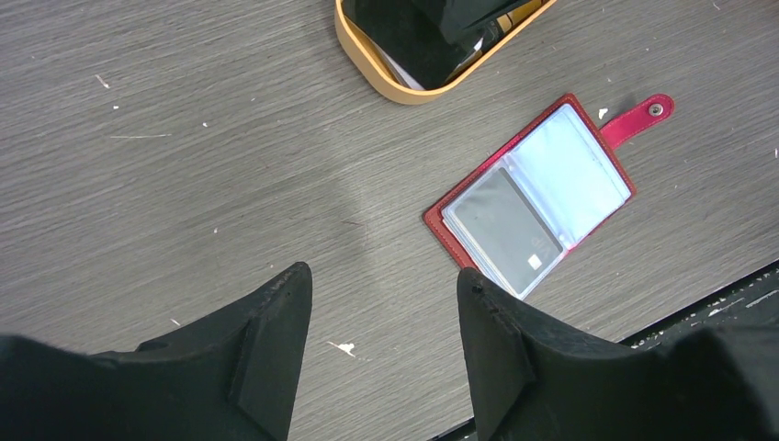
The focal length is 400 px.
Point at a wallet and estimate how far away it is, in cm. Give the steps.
Pixel: (547, 188)
Edge pixels: (461, 267), (635, 106)
Size in pixels = √((635 − 461)² + (267 − 106)²) = 237 px
True size ≈ 19.2 cm
Distance = focal length × true size ÷ size in pixels = 400 × 19.2 ÷ 237 = 32.4 cm
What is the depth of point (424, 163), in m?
0.30
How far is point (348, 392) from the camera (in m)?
0.30
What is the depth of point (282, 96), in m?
0.28
